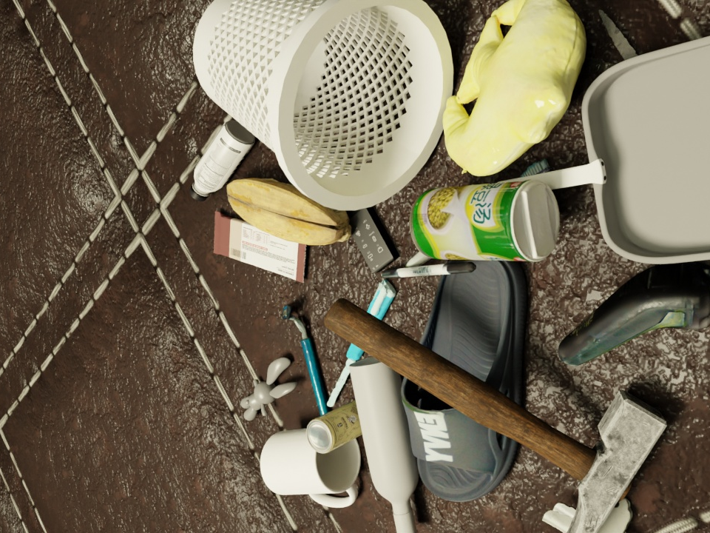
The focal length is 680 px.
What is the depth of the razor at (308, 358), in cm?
80.4
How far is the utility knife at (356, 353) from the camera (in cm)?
76.1
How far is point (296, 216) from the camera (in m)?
0.745
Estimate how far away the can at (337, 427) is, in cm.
74.4
